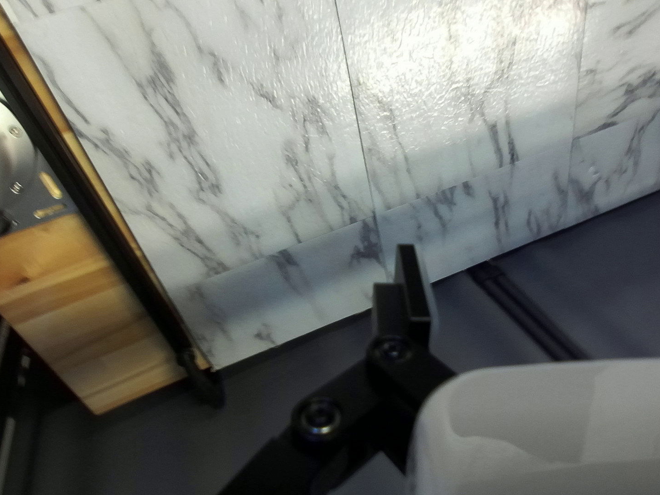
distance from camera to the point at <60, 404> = 77.7 cm
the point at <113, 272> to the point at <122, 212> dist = 8.2 cm
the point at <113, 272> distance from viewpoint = 56.6 cm
